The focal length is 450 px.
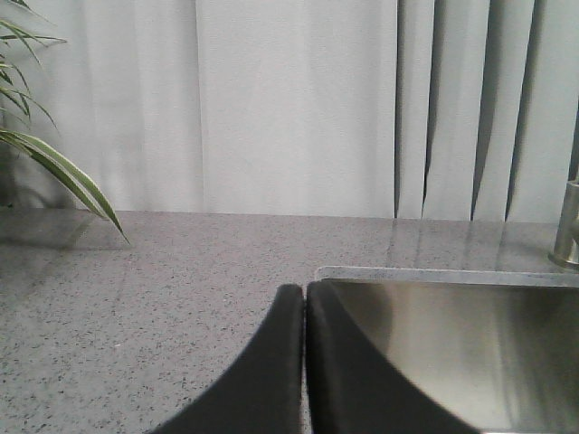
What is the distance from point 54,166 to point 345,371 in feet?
1.770

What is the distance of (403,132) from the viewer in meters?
0.589

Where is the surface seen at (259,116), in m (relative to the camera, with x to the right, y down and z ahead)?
(-0.023, -0.106, 0.590)

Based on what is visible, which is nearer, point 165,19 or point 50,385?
point 50,385

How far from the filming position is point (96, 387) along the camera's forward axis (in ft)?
0.952

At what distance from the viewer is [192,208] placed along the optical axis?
0.629m

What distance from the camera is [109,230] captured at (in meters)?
0.558

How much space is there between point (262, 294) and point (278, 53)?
0.318m

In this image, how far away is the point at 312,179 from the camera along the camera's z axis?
1.987 feet

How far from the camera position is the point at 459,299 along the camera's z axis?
1.508 ft

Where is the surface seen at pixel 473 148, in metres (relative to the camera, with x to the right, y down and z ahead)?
(0.257, -0.062, 0.585)

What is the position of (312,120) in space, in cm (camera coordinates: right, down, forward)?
(4.8, -10.0, 59.0)

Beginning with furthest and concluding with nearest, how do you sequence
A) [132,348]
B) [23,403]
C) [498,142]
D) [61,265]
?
[498,142] → [61,265] → [132,348] → [23,403]

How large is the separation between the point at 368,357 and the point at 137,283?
0.384 meters

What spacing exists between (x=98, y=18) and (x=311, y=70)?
280mm

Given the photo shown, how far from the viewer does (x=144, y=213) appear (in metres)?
0.618

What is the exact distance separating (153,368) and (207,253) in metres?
0.193

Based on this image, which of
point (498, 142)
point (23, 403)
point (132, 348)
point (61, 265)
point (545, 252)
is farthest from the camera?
point (498, 142)

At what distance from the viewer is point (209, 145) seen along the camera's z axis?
601mm

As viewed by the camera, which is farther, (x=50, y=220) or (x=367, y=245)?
(x=50, y=220)

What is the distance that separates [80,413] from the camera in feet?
0.883

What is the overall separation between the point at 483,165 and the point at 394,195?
4.72 inches
